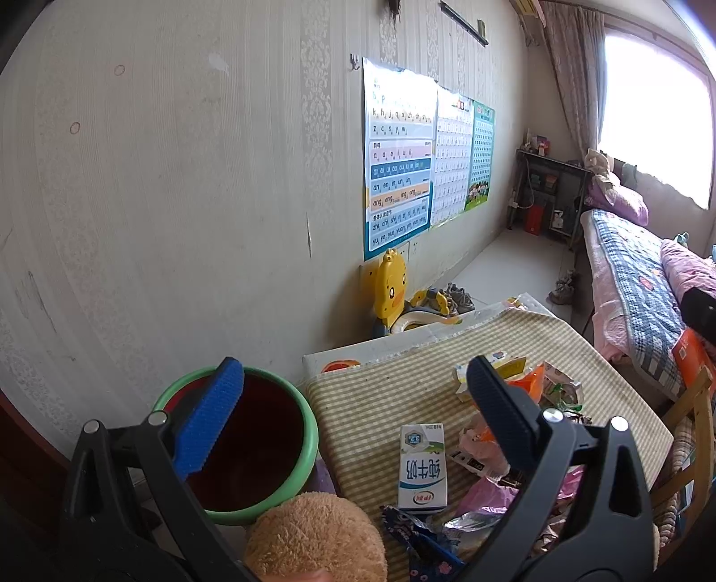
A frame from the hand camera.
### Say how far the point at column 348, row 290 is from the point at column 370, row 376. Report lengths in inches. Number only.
17.6

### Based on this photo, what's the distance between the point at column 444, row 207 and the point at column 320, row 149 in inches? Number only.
29.3

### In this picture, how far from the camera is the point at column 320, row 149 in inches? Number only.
22.3

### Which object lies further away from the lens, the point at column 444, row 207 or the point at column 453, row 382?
point at column 444, row 207

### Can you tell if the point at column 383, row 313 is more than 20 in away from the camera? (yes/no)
Yes.

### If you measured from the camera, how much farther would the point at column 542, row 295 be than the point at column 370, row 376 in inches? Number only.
37.7

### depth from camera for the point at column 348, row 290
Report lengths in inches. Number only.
33.0

